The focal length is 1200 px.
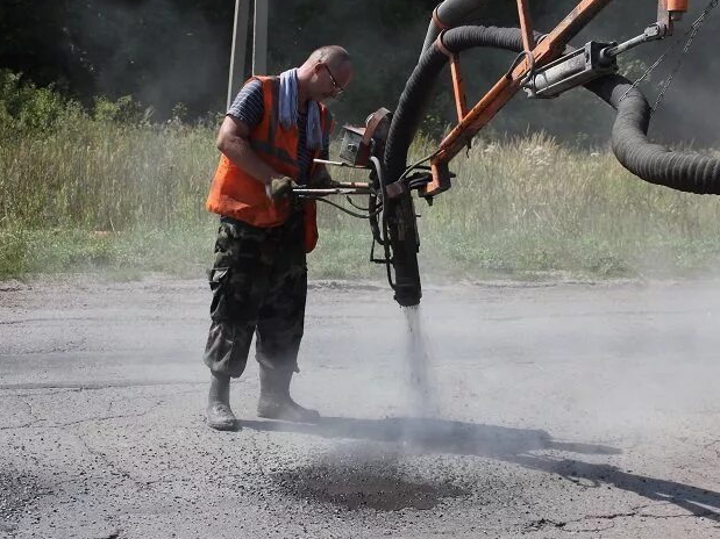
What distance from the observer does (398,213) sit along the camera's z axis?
5.05 meters

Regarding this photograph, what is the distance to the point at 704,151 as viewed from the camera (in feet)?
70.2

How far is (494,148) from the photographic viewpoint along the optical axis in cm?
1382

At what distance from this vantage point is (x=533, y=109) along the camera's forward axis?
24600mm

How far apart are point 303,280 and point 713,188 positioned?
234 centimetres

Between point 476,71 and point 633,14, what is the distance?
11.6 feet

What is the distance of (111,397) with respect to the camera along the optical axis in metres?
5.67

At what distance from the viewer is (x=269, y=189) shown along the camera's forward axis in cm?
503

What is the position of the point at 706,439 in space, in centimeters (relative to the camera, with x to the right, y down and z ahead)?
(153, 75, 527)

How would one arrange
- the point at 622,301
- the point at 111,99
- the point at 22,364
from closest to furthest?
1. the point at 22,364
2. the point at 622,301
3. the point at 111,99

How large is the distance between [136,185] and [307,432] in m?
6.40

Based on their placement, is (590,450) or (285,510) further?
(590,450)

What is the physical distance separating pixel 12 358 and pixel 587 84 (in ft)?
11.4

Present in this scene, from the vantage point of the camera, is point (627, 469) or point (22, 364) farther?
point (22, 364)

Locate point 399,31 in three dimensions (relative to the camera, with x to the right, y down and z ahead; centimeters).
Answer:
(82, -495, 2510)

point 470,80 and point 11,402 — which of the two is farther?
point 470,80

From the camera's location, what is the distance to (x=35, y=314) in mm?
7398

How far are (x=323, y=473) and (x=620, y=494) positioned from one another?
1.14m

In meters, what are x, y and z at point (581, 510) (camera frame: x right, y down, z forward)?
(0.81, 0.88, 4.37)

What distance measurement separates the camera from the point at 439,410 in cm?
562

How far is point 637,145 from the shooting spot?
392cm

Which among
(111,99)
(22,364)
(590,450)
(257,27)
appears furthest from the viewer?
(111,99)

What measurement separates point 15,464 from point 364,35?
21.2m
